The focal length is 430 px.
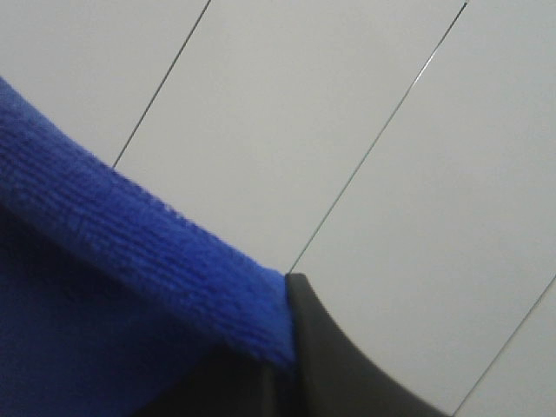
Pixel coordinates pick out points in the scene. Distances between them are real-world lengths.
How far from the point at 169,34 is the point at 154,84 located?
8.8 cm

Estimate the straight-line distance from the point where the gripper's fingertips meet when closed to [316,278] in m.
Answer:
0.728

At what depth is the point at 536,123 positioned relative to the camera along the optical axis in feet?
2.569

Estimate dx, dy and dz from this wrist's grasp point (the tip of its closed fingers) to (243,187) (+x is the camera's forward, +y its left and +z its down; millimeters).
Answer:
(678, 64, -43)

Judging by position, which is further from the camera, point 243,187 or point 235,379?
point 243,187

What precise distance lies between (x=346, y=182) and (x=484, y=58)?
318 millimetres

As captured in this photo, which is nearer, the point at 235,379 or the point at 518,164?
the point at 235,379

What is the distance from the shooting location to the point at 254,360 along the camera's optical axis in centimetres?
7.6

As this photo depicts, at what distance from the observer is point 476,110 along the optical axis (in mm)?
777

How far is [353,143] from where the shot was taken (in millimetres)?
784

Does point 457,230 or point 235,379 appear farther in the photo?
point 457,230

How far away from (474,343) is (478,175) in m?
0.333

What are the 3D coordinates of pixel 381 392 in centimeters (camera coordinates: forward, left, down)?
(6.6, -1.6, 3.0)

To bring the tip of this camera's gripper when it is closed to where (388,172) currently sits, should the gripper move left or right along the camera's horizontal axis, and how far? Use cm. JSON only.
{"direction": "right", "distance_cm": 20.2}

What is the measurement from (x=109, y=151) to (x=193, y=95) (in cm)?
18.3

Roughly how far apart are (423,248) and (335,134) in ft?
0.901

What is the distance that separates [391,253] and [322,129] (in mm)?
268

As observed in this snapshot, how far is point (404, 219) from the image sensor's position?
0.812 meters

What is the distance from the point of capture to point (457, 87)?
0.769 metres

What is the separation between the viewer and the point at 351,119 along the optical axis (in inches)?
30.53

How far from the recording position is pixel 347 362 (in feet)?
0.255

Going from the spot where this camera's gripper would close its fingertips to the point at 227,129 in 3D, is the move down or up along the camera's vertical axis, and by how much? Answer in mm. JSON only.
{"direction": "up", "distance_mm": 147}

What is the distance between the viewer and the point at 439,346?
0.858 meters

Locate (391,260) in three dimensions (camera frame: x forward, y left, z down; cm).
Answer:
(82.7, -21.5, 12.6)

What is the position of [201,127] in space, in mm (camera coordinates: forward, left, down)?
(775, 137, -118)
